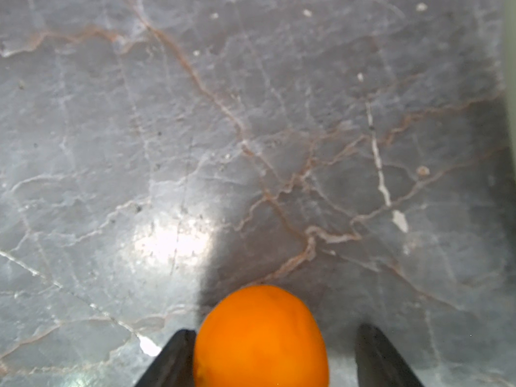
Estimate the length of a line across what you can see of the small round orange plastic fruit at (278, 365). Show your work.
Real size ≈ 3.1 cm
Opposite edges: (194, 379), (327, 357)
Size in the image = √((327 - 194)² + (379 - 357)²) = 135 px
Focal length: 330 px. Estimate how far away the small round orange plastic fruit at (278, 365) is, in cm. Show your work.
Distance from the camera = focal length · real size / size in the image = 330 · 3.1 / 135 = 7.6 cm
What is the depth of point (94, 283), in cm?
10.1
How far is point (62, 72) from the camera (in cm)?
8.5
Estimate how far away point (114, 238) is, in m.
0.096
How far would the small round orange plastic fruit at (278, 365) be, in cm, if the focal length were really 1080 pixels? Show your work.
Distance from the camera = focal length · real size / size in the image = 1080 · 3.1 / 135 = 24.8 cm
